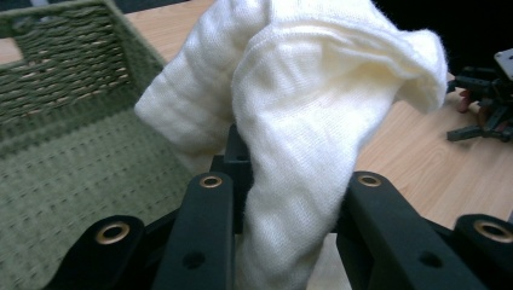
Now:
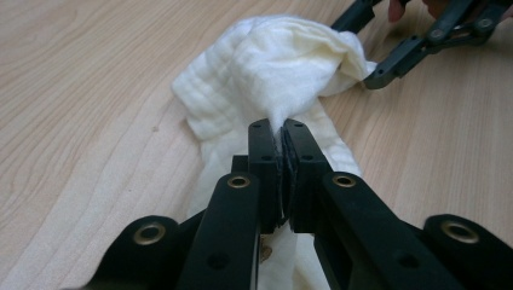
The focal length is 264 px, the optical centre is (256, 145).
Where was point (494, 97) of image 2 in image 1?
[505, 179]
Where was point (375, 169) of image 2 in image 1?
[432, 184]
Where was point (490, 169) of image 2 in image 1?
[490, 208]
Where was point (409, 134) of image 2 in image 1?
[452, 177]
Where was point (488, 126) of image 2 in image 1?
[496, 190]
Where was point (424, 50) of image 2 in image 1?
moved
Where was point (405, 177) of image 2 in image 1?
[445, 193]
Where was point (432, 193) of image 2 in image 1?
[456, 204]
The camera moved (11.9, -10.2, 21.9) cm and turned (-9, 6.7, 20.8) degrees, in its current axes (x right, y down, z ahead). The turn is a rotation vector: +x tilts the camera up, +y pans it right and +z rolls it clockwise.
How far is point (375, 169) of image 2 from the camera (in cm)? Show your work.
Same point in image 1: (432, 184)
Lens distortion: small
Without the rotation = (432, 184) rotated by (9, -6.7, -20.8) degrees = (387, 86)
Shift in y = 86 - 169 = -83 px
Pixels from centre = 86 - 145 = -59 px
Depth = (focal length * move down - pixels from centre * move ahead) / shift = (264 * (-10.2) - (-59) * 21.9) / (-83) = (-2692.8 - (-1292.1)) / (-83) = -1400.7 / (-83) = 16.9 cm
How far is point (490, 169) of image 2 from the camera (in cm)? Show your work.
Same point in image 1: (490, 208)
Lens distortion: small
Without the rotation = (490, 208) rotated by (9, -6.7, -20.8) degrees = (439, 89)
Shift in y = 89 - 169 = -80 px
Pixels from centre = 89 - 145 = -56 px
Depth = (focal length * move down - pixels from centre * move ahead) / shift = (264 * (-10.2) - (-56) * 21.9) / (-80) = (-2692.8 - (-1226.4)) / (-80) = -1466.4 / (-80) = 18.3 cm
